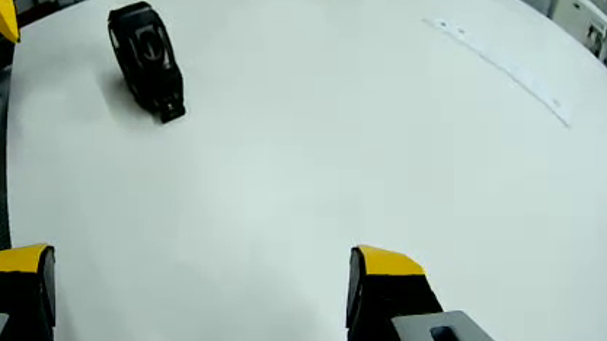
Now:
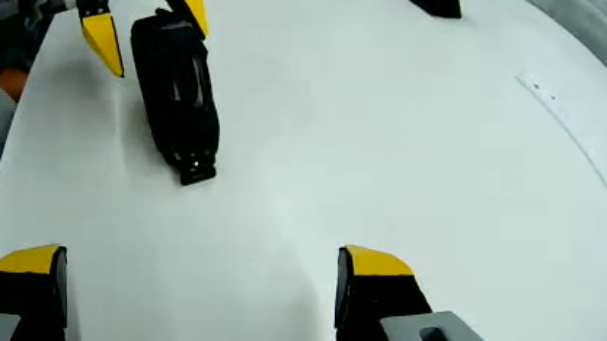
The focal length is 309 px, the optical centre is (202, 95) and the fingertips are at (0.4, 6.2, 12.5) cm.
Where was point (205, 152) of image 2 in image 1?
[175, 96]
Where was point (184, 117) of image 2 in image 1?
[156, 73]
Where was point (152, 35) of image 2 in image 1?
[123, 20]
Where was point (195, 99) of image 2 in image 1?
[163, 59]
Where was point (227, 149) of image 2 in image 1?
[190, 96]
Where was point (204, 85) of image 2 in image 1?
[168, 48]
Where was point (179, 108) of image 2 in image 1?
[154, 66]
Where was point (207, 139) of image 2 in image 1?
[174, 86]
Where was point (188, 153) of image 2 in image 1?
[162, 99]
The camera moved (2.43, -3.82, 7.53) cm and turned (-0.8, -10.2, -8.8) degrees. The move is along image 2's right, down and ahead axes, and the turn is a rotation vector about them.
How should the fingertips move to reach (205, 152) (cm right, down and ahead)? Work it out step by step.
In image 1: (175, 96)
Lens distortion: small
Without the rotation = (175, 96) rotated by (0.8, 10.2, 8.8) degrees = (230, 92)
Disparity in y = 92 - 152 = -60 px
Pixels from centre = 92 - 95 = -3 px
Depth = (focal length * move down - pixels from centre * move ahead) / disparity = (309 * (-3.82) - (-3) * 7.53) / (-60) = (-1180.38 - (-22.59)) / (-60) = -1157.79 / (-60) = 19.3 cm
Right of the camera = (x - centre x) * depth / focal length = (205 - 202) * 19.3 / 309 = 0.2 cm
Down from the camera = (y - centre y) * depth / focal length = (152 - 95) * 19.3 / 309 = 3.6 cm
Offset = (right, down, depth) - fingertips = (0.2, 3.6, 19.3) - (0.4, 6.2, 12.5) = (-0.2, -2.6, 6.8) cm
Would closing now pinch that exact spot? no
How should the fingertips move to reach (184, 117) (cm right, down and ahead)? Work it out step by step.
In image 1: (156, 73)
Lens distortion: small
Without the rotation = (156, 73) rotated by (0.8, 10.2, 8.8) degrees = (215, 66)
Disparity in y = 66 - 117 = -51 px
Pixels from centre = 66 - 95 = -29 px
Depth = (focal length * move down - pixels from centre * move ahead) / disparity = (309 * (-3.82) - (-29) * 7.53) / (-51) = (-1180.38 - (-218.37)) / (-51) = -962.01 / (-51) = 18.9 cm
Right of the camera = (x - centre x) * depth / focal length = (184 - 202) * 18.9 / 309 = -1.1 cm
Down from the camera = (y - centre y) * depth / focal length = (117 - 95) * 18.9 / 309 = 1.3 cm
Offset = (right, down, depth) - fingertips = (-1.1, 1.3, 18.9) - (0.4, 6.2, 12.5) = (-1.5, -4.9, 6.4) cm
Would closing now pinch that exact spot? no
